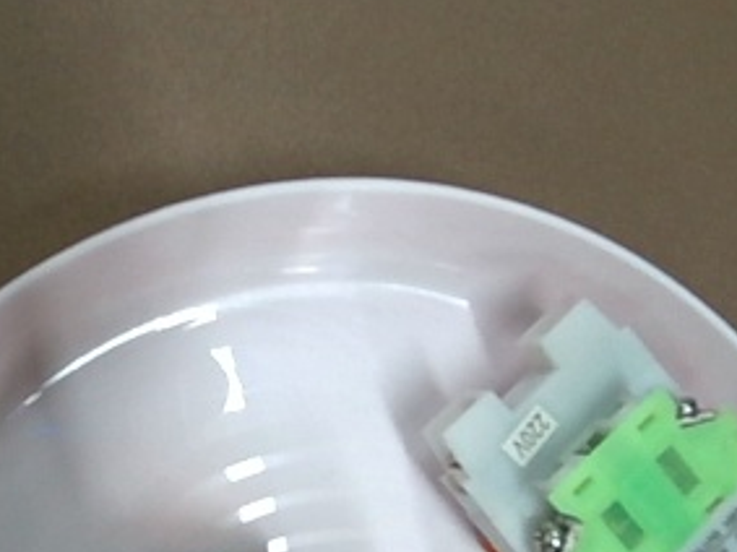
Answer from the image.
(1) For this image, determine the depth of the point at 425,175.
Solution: around 174 millimetres
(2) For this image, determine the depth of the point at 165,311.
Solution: around 153 millimetres
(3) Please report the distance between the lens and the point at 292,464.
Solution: around 160 millimetres
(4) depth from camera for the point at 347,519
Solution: around 162 millimetres
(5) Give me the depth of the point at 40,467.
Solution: around 148 millimetres
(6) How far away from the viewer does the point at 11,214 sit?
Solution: around 154 millimetres
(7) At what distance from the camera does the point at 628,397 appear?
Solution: around 157 millimetres
